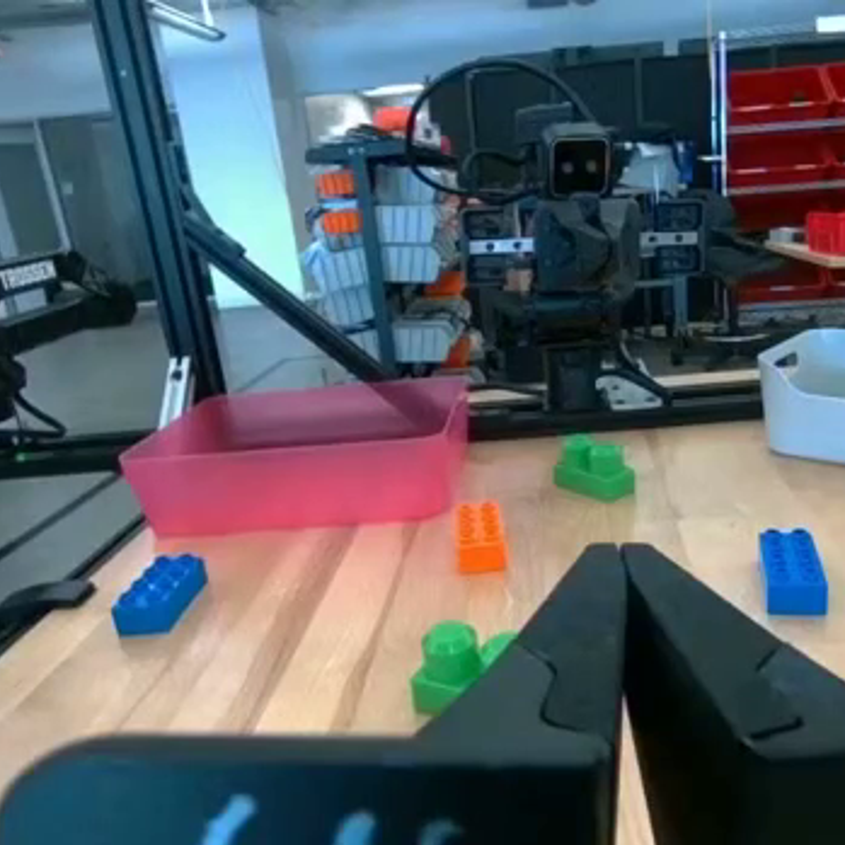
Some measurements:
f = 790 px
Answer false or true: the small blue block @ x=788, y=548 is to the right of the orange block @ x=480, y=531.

True

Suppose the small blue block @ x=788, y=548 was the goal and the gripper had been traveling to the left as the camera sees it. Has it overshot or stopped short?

Overshot

